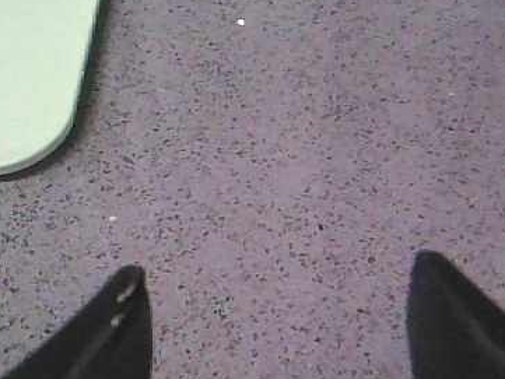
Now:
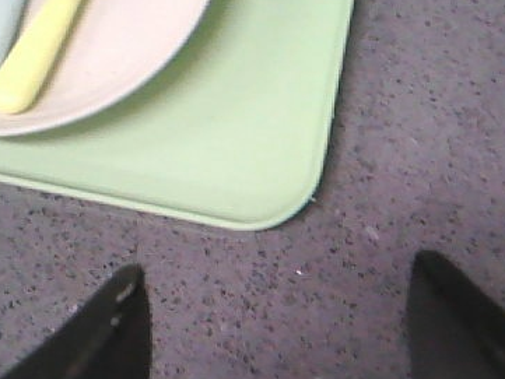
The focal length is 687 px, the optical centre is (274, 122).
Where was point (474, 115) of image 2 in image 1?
[215, 65]
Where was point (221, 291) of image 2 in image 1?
out of view
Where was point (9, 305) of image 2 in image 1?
out of view
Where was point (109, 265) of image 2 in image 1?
out of view
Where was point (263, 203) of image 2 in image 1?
[21, 152]
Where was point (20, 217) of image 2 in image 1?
out of view
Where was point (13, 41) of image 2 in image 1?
out of view
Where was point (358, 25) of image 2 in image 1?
[111, 19]
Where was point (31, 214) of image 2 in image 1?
out of view
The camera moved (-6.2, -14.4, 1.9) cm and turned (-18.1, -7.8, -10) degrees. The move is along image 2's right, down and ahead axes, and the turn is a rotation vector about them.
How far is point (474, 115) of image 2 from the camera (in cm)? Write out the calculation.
Match in image 1: (215, 65)
Lens distortion: small
Without the rotation = (215, 65) rotated by (18.1, 7.8, 10) degrees = (340, -168)
Parallax in y = -168 - 115 = -283 px
Pixels from centre = -168 - 122 = -290 px
Depth = (focal length × move down - pixels from centre × move ahead) / parallax = (687 × (-14.4) - (-290) × 1.9) / (-283) = (-9892.8 - (-551)) / (-283) = -9341.8 / (-283) = 33.0 cm
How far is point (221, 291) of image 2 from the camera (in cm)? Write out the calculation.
Match in image 1: out of view, so can't triangulate
Depth ≈ 30.1 cm
